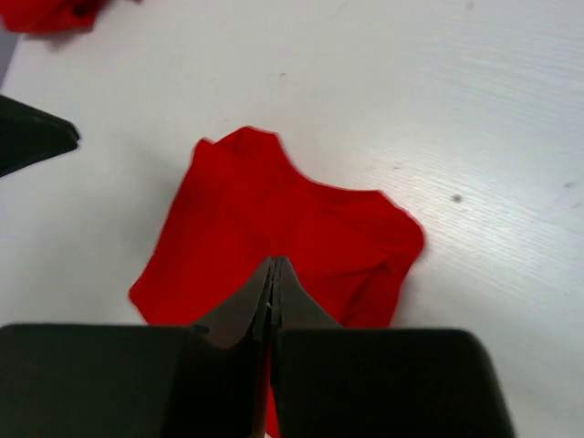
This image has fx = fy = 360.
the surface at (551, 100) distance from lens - 26.2 centimeters.
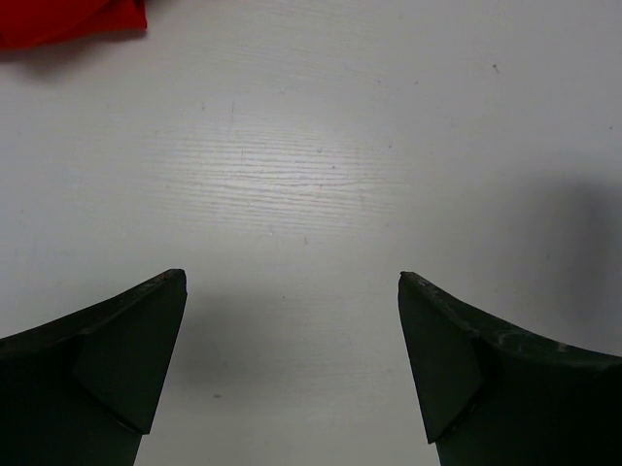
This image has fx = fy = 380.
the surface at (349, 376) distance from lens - 35.0 centimeters.
